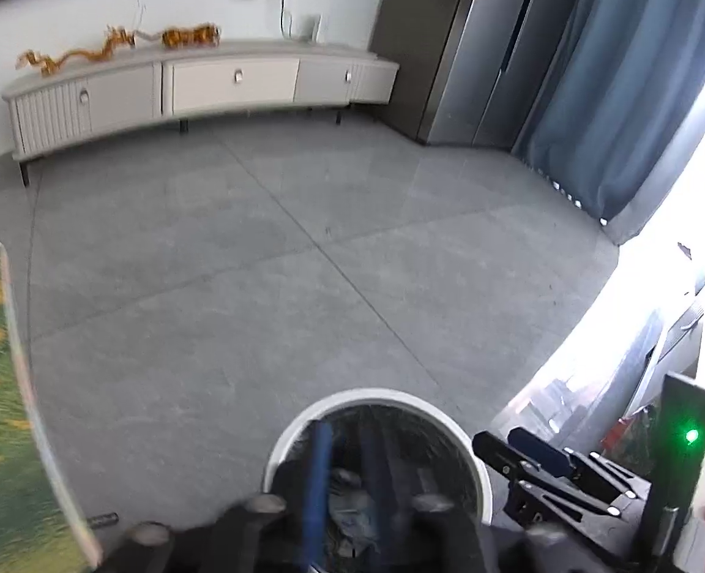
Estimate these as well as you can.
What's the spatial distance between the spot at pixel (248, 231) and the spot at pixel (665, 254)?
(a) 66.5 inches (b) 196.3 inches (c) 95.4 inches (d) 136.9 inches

(c) 95.4 inches

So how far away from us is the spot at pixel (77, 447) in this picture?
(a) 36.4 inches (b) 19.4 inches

(b) 19.4 inches

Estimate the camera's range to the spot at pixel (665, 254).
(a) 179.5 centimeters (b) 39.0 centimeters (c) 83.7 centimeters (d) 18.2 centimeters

(a) 179.5 centimeters

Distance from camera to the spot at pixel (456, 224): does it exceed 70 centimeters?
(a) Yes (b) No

(a) Yes

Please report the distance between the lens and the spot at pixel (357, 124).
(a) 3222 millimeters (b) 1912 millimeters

(b) 1912 millimeters

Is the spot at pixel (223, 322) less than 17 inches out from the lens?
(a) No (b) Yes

(a) No

